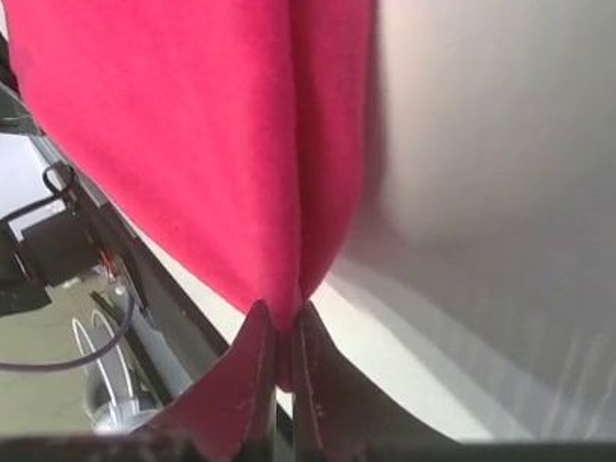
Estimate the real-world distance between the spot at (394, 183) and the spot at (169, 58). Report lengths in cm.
7.0 centimetres

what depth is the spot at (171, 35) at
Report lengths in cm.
14.4 centimetres

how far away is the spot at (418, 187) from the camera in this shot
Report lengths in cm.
11.4 centimetres

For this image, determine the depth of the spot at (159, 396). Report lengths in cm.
85.9 centimetres

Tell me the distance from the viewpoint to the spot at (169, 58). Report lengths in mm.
151 millimetres

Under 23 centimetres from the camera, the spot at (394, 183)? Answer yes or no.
Yes

